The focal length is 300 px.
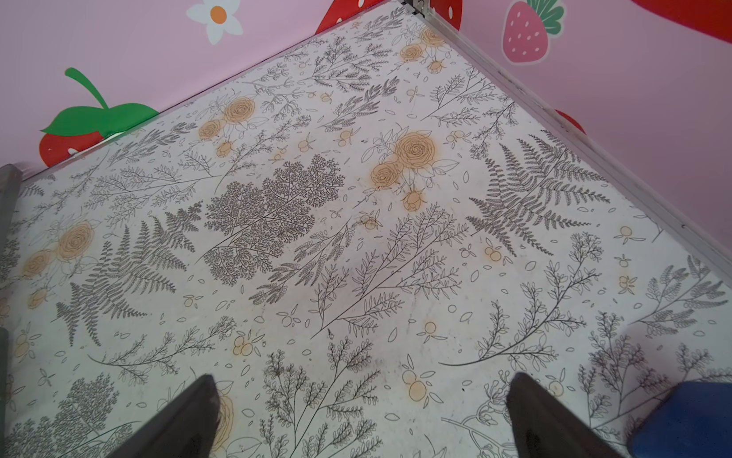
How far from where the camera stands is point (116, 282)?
11.20 inches

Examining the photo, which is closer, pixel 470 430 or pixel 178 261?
pixel 470 430

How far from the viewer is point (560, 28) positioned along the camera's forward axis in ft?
0.977

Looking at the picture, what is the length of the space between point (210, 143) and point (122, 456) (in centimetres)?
33.7

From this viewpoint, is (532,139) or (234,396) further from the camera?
(532,139)

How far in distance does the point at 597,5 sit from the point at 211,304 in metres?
0.419

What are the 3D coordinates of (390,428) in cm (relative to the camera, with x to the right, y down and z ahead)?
(1.7, 12.9, 21.1)

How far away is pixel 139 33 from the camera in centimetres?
33.4

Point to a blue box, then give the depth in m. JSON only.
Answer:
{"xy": [717, 428], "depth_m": 0.154}

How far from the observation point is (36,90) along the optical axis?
32.6 centimetres

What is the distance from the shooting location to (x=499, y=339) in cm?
22.5

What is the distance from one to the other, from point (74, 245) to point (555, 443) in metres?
0.421

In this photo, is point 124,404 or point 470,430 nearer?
point 470,430

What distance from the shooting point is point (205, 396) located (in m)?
0.089

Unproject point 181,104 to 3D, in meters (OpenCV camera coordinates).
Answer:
(-0.240, -0.151, 0.382)

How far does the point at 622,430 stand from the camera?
195 mm

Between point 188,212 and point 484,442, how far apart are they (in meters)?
0.318

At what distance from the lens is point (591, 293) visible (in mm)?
230
